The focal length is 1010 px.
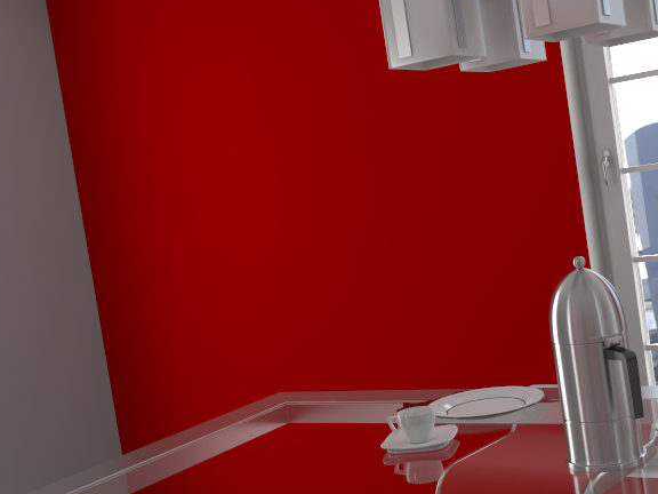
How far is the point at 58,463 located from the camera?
465 centimetres

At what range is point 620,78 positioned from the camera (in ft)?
11.1

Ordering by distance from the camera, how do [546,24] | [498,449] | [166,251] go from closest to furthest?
[546,24] < [498,449] < [166,251]

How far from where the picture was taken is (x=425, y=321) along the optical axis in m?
3.83

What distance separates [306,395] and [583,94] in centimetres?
180

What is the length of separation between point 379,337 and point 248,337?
0.68 metres

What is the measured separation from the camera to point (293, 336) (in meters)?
4.22

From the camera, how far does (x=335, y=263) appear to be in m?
4.05

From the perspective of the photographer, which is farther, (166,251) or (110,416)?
(110,416)

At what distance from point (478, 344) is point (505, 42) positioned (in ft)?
7.72

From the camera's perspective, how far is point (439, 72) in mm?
3654

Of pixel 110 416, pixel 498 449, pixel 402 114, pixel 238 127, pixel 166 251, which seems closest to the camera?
pixel 498 449

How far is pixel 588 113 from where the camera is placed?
3.47 metres

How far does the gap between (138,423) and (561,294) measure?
377 centimetres

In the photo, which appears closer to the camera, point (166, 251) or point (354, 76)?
point (354, 76)

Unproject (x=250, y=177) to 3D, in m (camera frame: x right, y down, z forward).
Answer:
(-0.32, -0.29, 4.24)

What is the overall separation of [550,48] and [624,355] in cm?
229

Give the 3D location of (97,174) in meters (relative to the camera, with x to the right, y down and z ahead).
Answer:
(-1.07, -0.34, 4.78)

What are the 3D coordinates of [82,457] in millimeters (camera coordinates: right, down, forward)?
(-1128, 970, 4757)

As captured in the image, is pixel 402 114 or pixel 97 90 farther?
pixel 97 90

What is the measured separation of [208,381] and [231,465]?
288 cm

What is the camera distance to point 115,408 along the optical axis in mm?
4924

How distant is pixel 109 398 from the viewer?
4.91m
